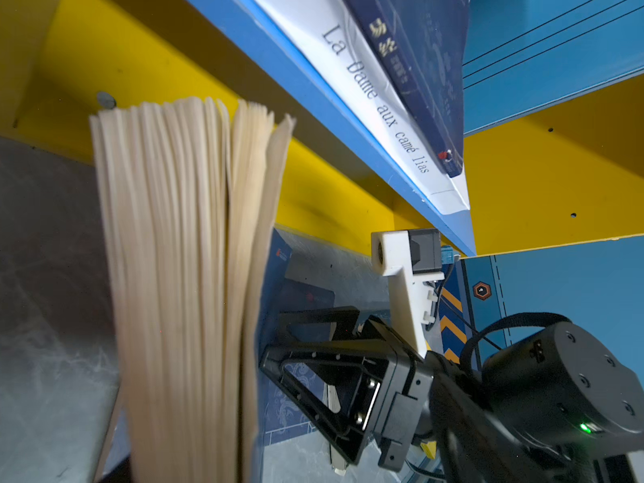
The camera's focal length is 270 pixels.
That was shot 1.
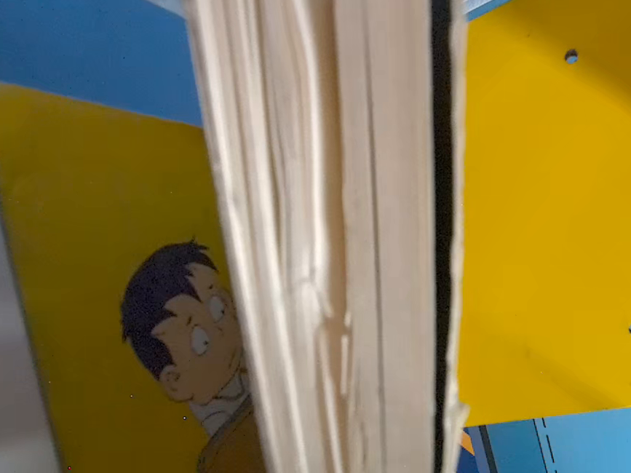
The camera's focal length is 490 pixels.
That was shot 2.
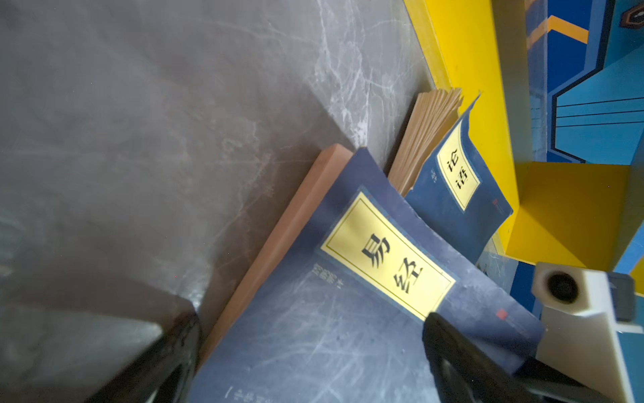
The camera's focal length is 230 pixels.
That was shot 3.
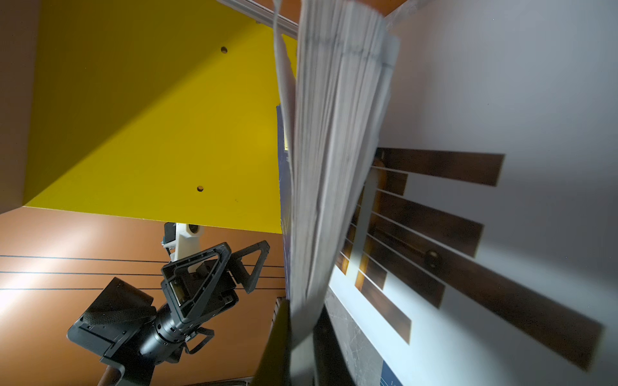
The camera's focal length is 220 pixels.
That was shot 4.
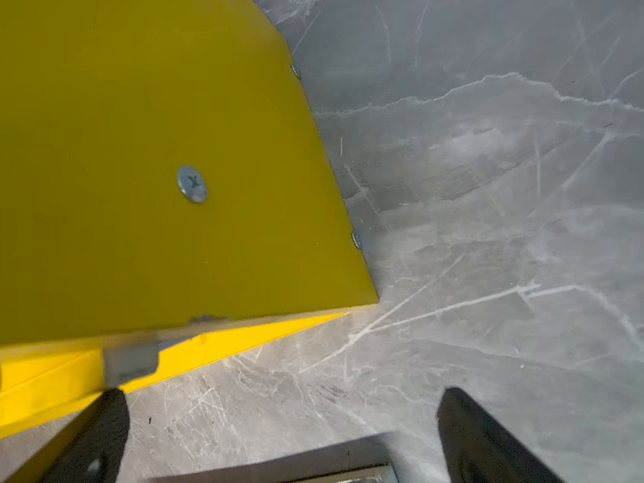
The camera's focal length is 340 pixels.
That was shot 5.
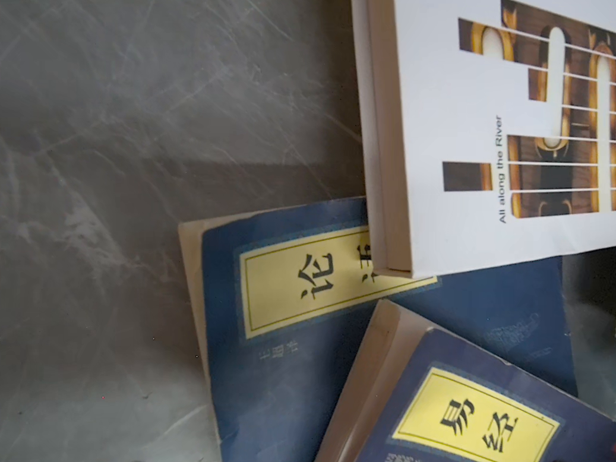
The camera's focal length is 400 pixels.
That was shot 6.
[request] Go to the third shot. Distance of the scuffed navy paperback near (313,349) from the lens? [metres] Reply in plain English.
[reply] The scuffed navy paperback near (313,349) has a depth from the camera of 0.107 metres.
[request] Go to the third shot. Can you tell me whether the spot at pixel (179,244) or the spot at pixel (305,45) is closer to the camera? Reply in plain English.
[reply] Between the spot at pixel (179,244) and the spot at pixel (305,45), the one more in the foreground is the spot at pixel (179,244).
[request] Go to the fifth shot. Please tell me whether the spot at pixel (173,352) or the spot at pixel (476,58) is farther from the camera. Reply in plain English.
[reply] Comparing the spot at pixel (173,352) with the spot at pixel (476,58), the object at greater depth is the spot at pixel (173,352).
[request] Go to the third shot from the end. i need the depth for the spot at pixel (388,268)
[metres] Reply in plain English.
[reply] The camera is separated from the spot at pixel (388,268) by 0.116 metres.
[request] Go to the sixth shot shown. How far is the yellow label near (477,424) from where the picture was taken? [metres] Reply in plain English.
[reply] The distance between the lens and the yellow label near (477,424) is 0.164 metres.
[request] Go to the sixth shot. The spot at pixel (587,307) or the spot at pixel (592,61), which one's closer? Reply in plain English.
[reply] Of the spot at pixel (587,307) and the spot at pixel (592,61), the one nearer the lens is the spot at pixel (592,61).
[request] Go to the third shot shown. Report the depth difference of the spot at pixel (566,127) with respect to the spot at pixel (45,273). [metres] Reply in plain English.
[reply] With the spot at pixel (45,273) set to zero depth, the spot at pixel (566,127) sits at 0.527 metres.
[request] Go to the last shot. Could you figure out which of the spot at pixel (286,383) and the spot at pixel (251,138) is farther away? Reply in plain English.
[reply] Of the spot at pixel (286,383) and the spot at pixel (251,138), the more remote from the camera is the spot at pixel (251,138).
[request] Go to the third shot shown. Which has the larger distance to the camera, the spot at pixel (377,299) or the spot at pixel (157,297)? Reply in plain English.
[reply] As for the spot at pixel (377,299) and the spot at pixel (157,297), the farther away is the spot at pixel (377,299).
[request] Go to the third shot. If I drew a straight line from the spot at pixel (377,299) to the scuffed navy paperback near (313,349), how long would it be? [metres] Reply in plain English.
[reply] As the crow flies, the spot at pixel (377,299) to the scuffed navy paperback near (313,349) is 0.039 metres.
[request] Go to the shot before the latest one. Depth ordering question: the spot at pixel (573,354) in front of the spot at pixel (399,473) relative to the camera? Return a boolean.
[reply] True
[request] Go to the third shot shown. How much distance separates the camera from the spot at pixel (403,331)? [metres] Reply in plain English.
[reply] The spot at pixel (403,331) lies at roughly 0.127 metres from the camera.
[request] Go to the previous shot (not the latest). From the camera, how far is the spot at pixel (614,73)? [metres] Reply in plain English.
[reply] The depth of the spot at pixel (614,73) is 0.171 metres.
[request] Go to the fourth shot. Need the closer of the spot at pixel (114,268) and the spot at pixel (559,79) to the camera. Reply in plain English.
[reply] Depth-wise, of the spot at pixel (114,268) and the spot at pixel (559,79), the nearer is the spot at pixel (559,79).
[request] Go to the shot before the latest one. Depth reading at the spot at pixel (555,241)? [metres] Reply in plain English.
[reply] The distance between the lens and the spot at pixel (555,241) is 0.175 metres.
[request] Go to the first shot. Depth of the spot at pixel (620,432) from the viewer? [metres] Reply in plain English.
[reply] The photo places the spot at pixel (620,432) at a depth of 0.139 metres.
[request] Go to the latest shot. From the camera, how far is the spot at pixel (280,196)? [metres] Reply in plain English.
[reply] The spot at pixel (280,196) has a depth from the camera of 0.186 metres.
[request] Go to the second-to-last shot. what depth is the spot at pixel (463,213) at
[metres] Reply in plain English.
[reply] The z-distance from the camera to the spot at pixel (463,213) is 0.192 metres.
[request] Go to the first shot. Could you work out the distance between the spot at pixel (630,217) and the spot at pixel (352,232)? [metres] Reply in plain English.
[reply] The spot at pixel (630,217) and the spot at pixel (352,232) are 0.352 metres apart.
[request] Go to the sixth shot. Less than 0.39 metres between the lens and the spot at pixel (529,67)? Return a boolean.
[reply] True
